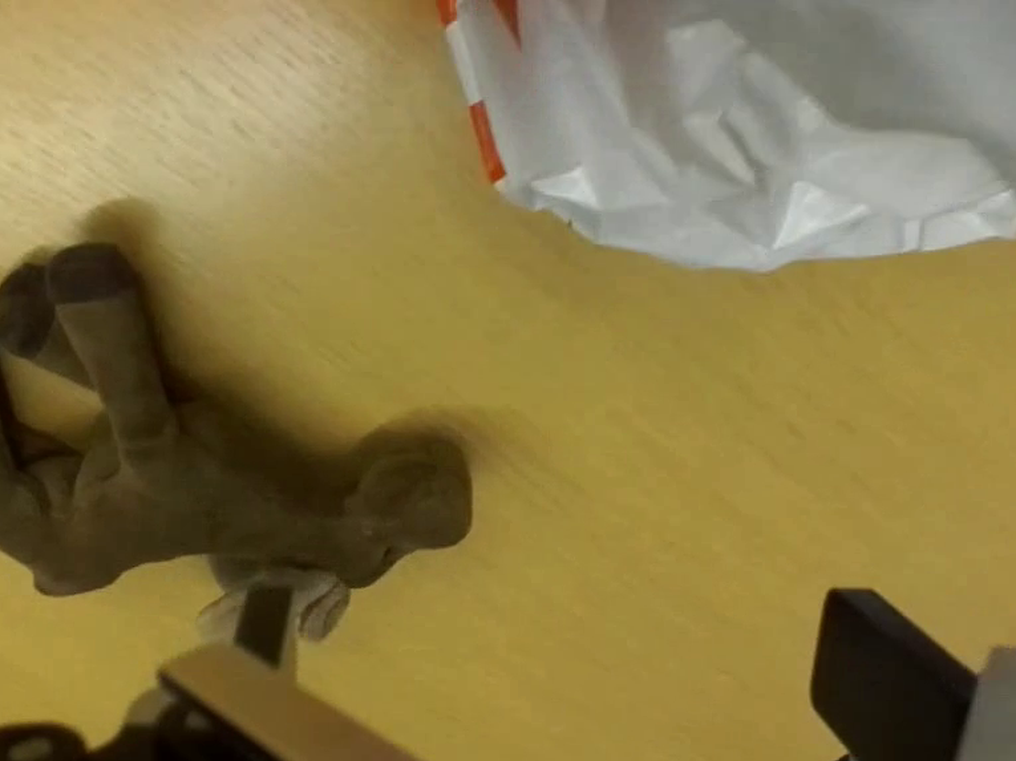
How long is the leg @ [97, 307] at its longest point?
2.9 inches
What would you say the width of the leg @ [97, 307] is?
1.0 inches
How far away from the viewer does the leg @ [97, 307] sit?
13.0 inches
